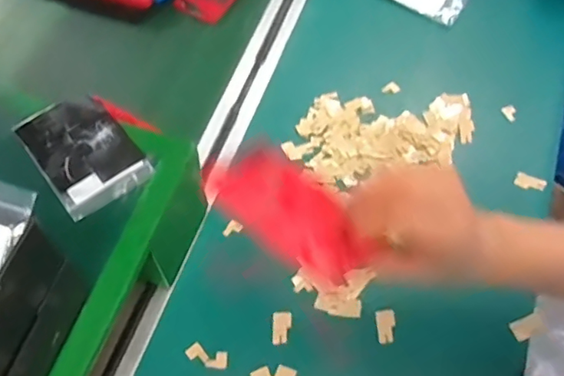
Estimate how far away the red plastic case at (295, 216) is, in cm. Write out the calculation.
Edges: (207, 169), (344, 283)
Real size ~ 11.7 cm
Apparent size = sqrt((344 - 207)**2 + (283 - 169)**2) = 178 px
Focal length ~ 550 px
Depth = focal length * real size / apparent size = 550 * 11.7 / 178 = 36.2 cm
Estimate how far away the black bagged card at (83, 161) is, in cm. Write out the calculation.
Edges: (54, 104), (117, 199)
Real size ~ 9.1 cm
Apparent size = sqrt((117 - 54)**2 + (199 - 104)**2) = 114 px
Depth = focal length * real size / apparent size = 550 * 9.1 / 114 = 43.9 cm
